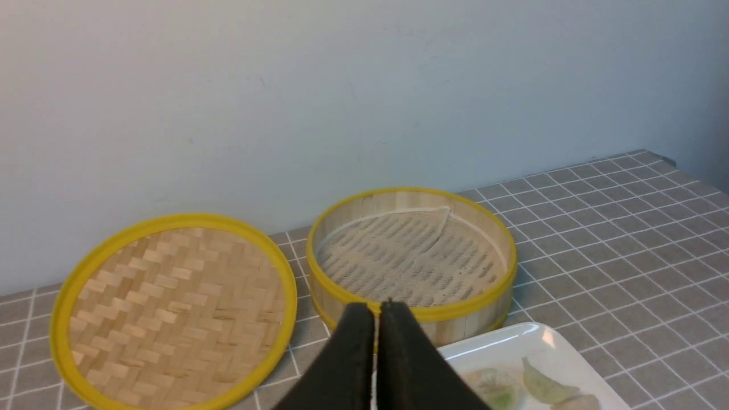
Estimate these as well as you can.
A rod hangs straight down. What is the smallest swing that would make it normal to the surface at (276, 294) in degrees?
25
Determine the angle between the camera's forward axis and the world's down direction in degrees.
57
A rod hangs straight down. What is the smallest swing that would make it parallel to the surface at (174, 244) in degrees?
61
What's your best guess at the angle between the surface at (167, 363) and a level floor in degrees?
8
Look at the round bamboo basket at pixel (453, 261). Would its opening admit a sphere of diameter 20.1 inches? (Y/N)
N
